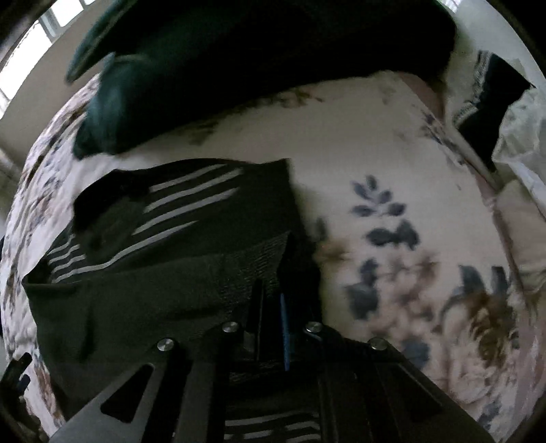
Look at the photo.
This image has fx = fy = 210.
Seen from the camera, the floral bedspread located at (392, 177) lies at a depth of 7.7 inches.
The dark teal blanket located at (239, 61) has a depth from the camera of 7.6 inches.
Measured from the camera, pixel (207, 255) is 7.0 inches away.
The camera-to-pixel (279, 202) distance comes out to 7.4 inches.
